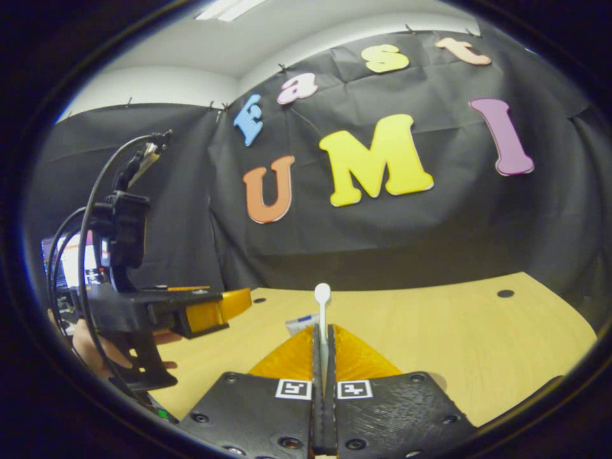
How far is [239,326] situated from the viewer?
54.5 centimetres

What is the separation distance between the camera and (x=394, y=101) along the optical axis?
58.1cm

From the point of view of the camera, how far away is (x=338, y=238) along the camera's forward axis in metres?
0.715

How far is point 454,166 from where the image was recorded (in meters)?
0.468

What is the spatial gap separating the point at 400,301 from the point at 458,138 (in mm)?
612

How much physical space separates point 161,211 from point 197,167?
43.5 centimetres

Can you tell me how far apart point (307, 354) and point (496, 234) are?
0.653 m

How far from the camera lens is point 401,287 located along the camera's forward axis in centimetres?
60.8

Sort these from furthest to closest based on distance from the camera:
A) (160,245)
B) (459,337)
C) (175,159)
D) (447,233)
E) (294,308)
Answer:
1. (175,159)
2. (160,245)
3. (294,308)
4. (447,233)
5. (459,337)

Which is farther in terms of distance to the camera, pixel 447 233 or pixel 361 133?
pixel 361 133

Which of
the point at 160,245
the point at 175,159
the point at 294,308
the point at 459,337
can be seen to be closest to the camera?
the point at 459,337

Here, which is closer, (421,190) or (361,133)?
(421,190)

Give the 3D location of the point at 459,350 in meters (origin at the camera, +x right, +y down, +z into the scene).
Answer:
(0.270, 0.248, 0.223)

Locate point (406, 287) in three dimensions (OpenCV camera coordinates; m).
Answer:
(0.334, 0.223, 0.599)

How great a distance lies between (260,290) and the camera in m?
0.923

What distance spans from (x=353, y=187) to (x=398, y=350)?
0.581 m

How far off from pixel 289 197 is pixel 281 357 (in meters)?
0.804

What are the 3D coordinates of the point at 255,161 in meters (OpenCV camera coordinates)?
(-0.273, -0.408, 1.012)

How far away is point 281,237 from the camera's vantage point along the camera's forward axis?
87.2 centimetres

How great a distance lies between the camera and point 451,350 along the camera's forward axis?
0.233 metres

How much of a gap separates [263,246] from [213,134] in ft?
3.740

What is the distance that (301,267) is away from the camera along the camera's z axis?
81.2 centimetres

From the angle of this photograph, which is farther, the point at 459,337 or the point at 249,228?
the point at 249,228
